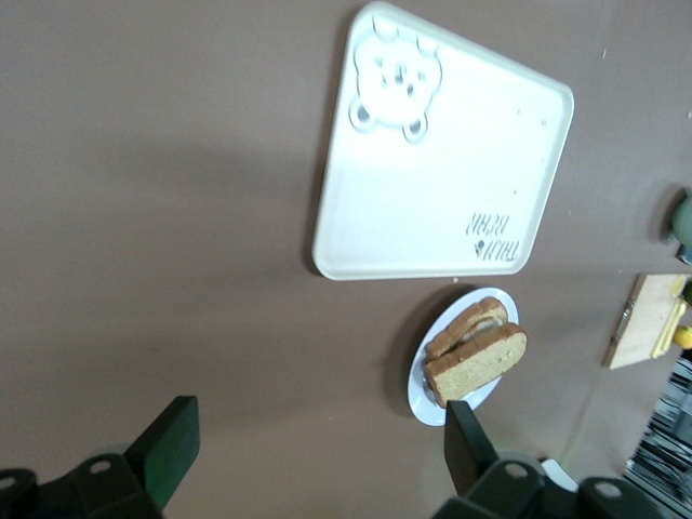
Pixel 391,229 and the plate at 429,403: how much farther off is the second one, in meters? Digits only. 0.113
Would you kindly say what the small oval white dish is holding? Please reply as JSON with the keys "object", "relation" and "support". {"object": "slices of bread or loaf cake", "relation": "on", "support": "small oval white dish"}
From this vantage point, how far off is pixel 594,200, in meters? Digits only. 0.716
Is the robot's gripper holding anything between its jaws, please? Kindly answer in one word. No
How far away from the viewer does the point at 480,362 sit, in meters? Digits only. 0.543
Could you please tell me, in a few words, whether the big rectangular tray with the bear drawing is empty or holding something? It is empty
